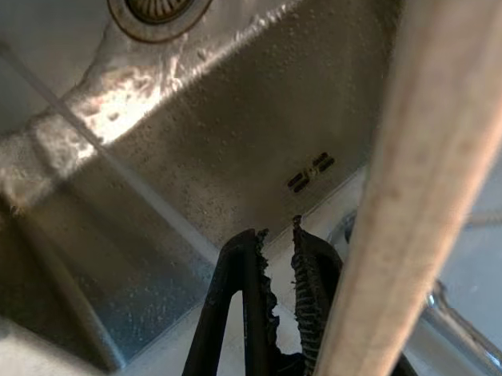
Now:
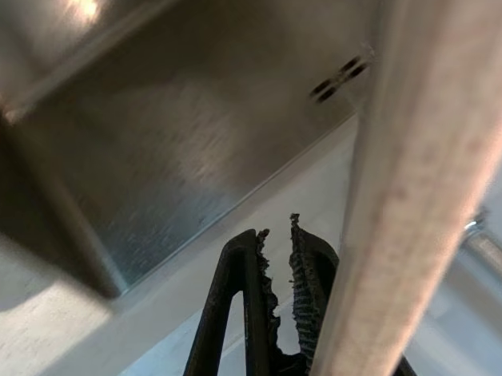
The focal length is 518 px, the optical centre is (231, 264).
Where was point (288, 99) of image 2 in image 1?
[269, 190]
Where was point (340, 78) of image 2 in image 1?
[312, 171]
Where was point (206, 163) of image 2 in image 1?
[197, 247]
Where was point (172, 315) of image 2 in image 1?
out of view
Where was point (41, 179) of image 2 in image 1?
[49, 262]
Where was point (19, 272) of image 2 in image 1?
[36, 358]
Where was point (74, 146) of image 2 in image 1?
[79, 232]
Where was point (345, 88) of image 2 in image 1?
[319, 180]
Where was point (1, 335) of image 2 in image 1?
out of view
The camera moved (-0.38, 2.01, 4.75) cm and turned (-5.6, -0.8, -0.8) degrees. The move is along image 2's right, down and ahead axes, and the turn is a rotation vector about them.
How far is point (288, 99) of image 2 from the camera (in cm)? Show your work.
Match in image 1: (269, 190)
Lens distortion: small
Corrected for the turn = (269, 190) rotated by (5.6, 0.8, 0.8) degrees = (278, 138)
Disparity in y = 138 - 99 = 39 px
Pixels from centre = 138 - 264 = -126 px
Depth = (focal length · move down - pixels from centre · move ahead) / disparity = (518 · 2.01 - (-126) · 4.75) / 39 = (1041.18 - (-598.5)) / 39 = 1639.68 / 39 = 42.0 cm
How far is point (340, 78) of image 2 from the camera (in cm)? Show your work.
Match in image 1: (312, 171)
Lens distortion: small
Corrected for the turn = (312, 171) rotated by (5.6, 0.8, 0.8) degrees = (323, 119)
Disparity in y = 119 - 78 = 41 px
Pixels from centre = 119 - 264 = -145 px
Depth = (focal length · move down - pixels from centre · move ahead) / disparity = (518 · 2.01 - (-145) · 4.75) / 41 = (1041.18 - (-688.75)) / 41 = 1729.93 / 41 = 42.2 cm
